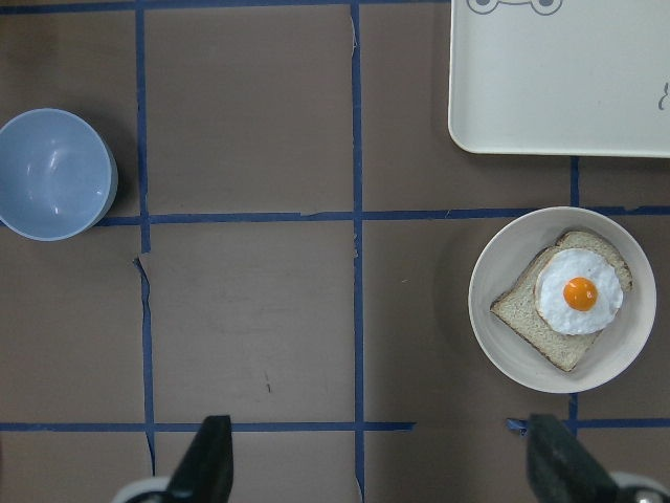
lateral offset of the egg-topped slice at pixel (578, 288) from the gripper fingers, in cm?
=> Right: 23.6 centimetres
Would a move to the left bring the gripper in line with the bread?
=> No
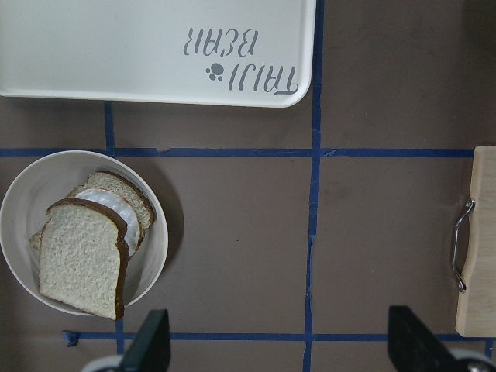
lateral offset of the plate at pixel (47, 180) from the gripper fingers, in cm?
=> Left: 25.1 centimetres
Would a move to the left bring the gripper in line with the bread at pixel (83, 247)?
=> Yes
